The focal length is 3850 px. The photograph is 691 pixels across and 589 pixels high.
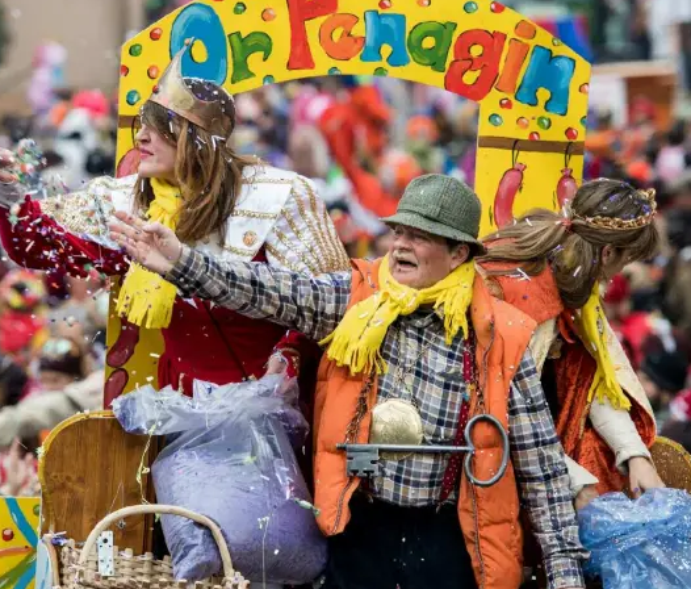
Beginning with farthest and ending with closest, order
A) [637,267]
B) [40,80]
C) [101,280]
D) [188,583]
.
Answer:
1. [40,80]
2. [637,267]
3. [101,280]
4. [188,583]

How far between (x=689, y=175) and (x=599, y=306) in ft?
66.6

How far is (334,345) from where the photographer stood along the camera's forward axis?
11.0 metres

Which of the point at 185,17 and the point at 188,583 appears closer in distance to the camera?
the point at 188,583

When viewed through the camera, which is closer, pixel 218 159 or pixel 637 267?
pixel 218 159

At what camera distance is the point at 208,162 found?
11.7m

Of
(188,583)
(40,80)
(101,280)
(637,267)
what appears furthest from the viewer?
(40,80)

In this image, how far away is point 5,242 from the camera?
39.4 feet

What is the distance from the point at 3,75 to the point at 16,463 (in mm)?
26643

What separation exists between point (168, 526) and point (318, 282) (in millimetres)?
905

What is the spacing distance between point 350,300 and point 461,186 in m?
0.47

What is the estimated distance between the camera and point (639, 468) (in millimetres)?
11904

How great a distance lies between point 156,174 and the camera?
38.5 feet

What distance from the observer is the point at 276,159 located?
3784 centimetres

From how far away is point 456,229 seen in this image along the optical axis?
36.4ft

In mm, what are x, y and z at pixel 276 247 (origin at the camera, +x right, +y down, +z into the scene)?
(-212, -143, 11835)

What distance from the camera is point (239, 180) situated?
39.1ft

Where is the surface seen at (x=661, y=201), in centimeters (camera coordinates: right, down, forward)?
(264, -78, 3225)

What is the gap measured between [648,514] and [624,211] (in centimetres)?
109

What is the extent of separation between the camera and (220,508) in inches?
429

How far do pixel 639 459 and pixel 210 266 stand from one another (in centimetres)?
180

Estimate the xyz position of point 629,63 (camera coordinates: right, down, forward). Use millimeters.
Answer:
(3428, -2779, 46434)
